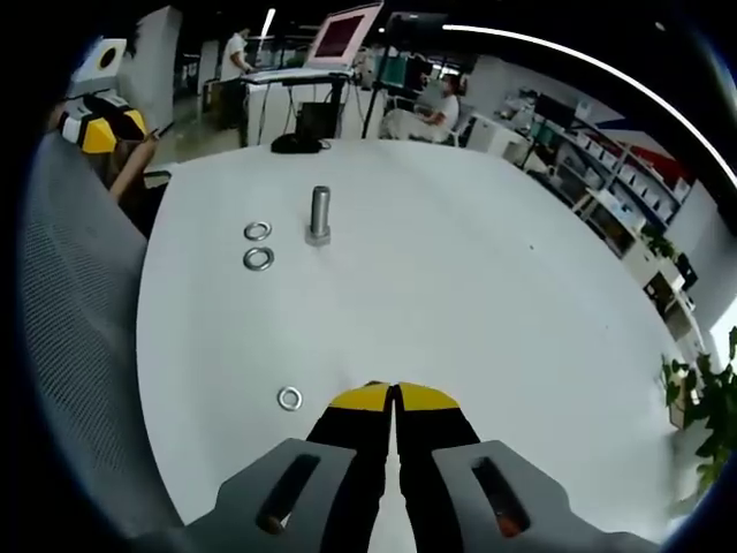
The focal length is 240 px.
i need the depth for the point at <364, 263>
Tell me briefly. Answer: It's 0.275 metres away.
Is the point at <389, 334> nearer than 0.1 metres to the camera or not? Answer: No.
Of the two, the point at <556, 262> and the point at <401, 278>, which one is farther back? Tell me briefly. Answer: The more distant is the point at <556, 262>.
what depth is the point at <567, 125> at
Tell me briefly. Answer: Approximately 2.399 metres.
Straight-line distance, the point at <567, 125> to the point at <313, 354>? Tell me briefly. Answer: roughly 4.321 metres
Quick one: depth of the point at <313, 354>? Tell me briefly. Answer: Estimated at 0.190 metres.
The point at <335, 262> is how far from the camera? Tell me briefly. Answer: Roughly 0.265 metres.
